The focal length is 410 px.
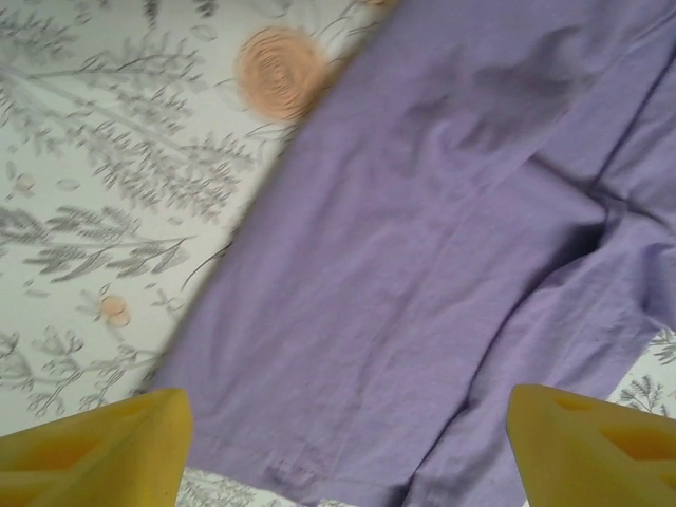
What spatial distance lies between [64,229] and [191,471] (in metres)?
0.160

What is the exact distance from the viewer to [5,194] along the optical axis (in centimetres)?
17.8

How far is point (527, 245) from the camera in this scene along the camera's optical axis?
243mm

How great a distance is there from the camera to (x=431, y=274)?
23.6cm

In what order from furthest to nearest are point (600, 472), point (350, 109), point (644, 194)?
point (644, 194), point (350, 109), point (600, 472)

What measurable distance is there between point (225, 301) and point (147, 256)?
4.4 centimetres

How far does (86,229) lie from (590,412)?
20.5cm

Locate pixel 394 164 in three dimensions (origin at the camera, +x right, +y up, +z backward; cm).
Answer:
(2.7, 4.6, -21.0)

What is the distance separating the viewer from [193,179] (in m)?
0.192

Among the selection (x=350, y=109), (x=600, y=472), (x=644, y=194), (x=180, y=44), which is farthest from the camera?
(x=644, y=194)

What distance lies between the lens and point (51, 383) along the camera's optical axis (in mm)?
211

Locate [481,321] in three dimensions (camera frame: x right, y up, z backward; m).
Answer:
(0.087, -0.042, -0.255)

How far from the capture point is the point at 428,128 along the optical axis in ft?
0.680

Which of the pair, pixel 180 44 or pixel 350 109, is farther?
pixel 350 109

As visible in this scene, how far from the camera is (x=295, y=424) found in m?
0.252

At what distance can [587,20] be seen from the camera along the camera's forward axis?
0.206 m

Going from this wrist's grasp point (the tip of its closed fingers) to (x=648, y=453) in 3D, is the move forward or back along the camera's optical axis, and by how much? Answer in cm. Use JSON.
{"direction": "back", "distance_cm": 2.4}

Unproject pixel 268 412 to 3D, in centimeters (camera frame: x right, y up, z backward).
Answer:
(-4.3, -9.4, -24.4)

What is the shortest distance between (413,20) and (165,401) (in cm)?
18.7

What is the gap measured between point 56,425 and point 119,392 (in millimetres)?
170

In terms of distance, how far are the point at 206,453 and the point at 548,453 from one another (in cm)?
22.3

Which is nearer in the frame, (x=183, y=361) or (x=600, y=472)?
(x=600, y=472)

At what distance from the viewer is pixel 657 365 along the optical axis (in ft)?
0.998

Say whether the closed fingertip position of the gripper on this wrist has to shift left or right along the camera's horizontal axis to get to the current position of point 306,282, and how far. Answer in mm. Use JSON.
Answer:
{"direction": "left", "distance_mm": 20}

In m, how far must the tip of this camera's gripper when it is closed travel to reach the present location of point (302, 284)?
0.131

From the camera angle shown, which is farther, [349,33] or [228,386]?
[228,386]

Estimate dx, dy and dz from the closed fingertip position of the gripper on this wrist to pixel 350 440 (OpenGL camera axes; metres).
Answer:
(0.004, -0.086, -0.171)
